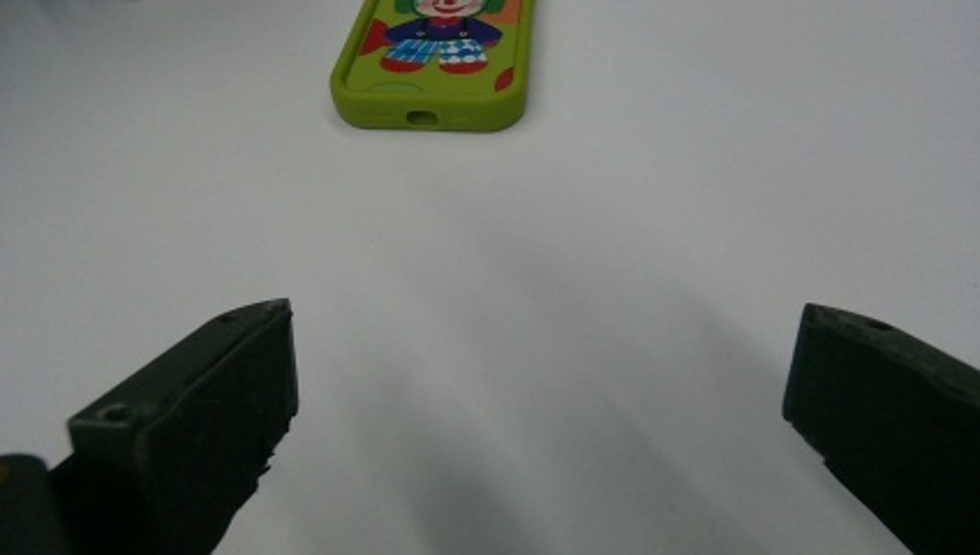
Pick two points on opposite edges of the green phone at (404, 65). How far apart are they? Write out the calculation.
Physical size ≈ 7.4 cm
Opposite edges: (336, 65), (528, 65)
Apparent size = 528 − 336 = 192 px
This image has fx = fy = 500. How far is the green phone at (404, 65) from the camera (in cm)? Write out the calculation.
Distance = focal length × physical size ÷ apparent size = 500 × 7.4 ÷ 192 = 19.3 cm
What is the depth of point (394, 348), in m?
0.143
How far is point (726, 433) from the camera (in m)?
0.125
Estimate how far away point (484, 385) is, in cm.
13.6
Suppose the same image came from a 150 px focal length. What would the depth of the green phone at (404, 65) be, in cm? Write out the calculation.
Distance = focal length × physical size ÷ apparent size = 150 × 7.4 ÷ 192 = 5.8 cm
